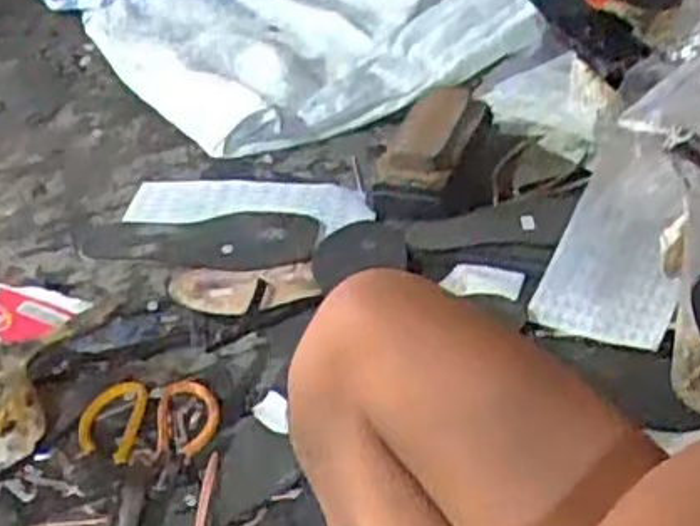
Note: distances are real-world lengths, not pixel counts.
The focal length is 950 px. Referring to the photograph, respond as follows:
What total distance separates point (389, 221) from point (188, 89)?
15.94 inches

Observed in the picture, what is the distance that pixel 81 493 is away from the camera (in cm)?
78.3

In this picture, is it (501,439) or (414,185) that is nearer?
(501,439)

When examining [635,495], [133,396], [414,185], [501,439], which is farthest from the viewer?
[414,185]

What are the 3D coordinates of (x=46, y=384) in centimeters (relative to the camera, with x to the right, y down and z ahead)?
(-27.1, 10.8, 82.8)

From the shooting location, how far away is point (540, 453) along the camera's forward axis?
46.4cm

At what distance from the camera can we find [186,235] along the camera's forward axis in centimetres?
104.5

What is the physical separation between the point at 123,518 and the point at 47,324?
187 millimetres

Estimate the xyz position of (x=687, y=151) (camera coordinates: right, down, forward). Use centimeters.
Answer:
(23.3, -7.6, 68.5)

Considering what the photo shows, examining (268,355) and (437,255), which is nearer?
(268,355)

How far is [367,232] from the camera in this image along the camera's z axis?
105.4 cm

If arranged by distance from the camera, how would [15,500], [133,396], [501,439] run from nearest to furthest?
[501,439] → [15,500] → [133,396]

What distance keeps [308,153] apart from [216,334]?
35.4cm

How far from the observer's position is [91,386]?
2.807 ft

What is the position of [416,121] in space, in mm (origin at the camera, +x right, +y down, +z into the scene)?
(85, -183, 1263)

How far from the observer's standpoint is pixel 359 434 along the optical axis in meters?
0.480

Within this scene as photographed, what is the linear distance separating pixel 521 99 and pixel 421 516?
2.979ft

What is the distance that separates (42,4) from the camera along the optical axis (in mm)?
1530

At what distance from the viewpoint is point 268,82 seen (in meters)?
1.352

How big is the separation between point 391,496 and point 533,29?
1.069m

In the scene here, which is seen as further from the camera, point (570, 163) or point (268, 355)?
point (570, 163)

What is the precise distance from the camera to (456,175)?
113.8 cm

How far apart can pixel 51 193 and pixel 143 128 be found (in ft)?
0.571
